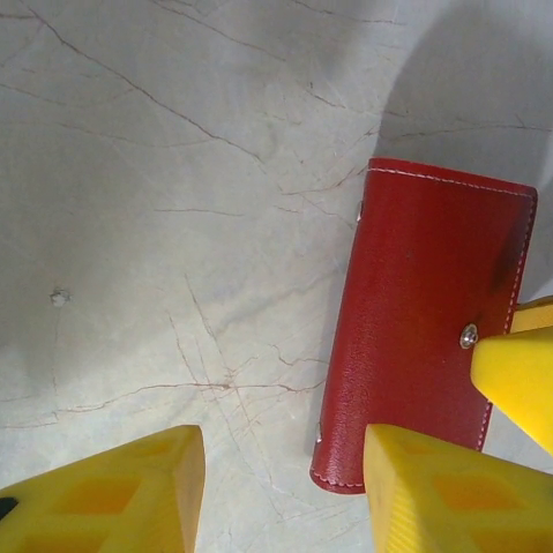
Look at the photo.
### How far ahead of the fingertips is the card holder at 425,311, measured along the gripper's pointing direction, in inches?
2.2

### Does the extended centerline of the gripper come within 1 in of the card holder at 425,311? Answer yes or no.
No.

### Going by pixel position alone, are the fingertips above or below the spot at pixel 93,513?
Above.

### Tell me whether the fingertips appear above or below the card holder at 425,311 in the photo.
Below.

